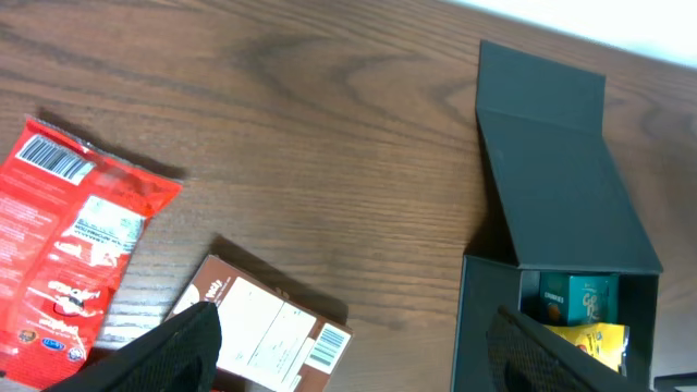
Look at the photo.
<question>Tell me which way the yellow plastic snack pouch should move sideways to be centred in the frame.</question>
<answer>left</answer>
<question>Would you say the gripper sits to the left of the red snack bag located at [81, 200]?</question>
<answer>no</answer>
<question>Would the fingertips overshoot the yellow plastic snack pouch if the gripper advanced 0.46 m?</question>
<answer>yes</answer>
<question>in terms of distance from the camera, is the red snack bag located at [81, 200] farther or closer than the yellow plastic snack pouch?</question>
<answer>closer</answer>
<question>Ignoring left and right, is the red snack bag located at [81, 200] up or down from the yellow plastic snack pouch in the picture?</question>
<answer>up</answer>
